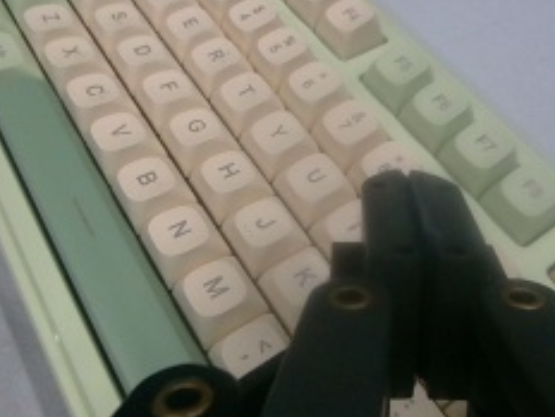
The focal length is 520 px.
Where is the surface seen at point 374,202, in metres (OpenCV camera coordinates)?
(0.017, -0.001, 0.089)

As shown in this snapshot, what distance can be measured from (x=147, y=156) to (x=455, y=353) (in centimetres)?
10.3

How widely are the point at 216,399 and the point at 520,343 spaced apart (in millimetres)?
36

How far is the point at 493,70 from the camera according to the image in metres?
0.214

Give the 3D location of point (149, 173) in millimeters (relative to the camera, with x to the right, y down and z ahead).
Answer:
(-33, -9, 145)

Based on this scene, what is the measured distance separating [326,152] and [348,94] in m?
0.022

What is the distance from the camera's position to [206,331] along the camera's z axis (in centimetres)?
12.2

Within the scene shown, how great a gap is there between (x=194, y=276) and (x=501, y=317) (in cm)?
8.0

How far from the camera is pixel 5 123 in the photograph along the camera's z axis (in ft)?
0.517

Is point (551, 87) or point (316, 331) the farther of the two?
point (551, 87)

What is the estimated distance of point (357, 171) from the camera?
0.467 ft

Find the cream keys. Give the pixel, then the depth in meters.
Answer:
[216,154], 0.149 meters

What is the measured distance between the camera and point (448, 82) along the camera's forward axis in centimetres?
15.4

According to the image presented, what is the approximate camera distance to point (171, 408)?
6.0 cm

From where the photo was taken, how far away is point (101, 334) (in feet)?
0.408

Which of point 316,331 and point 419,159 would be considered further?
point 419,159

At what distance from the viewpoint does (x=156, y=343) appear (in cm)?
12.1

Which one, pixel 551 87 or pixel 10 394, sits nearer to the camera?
pixel 10 394
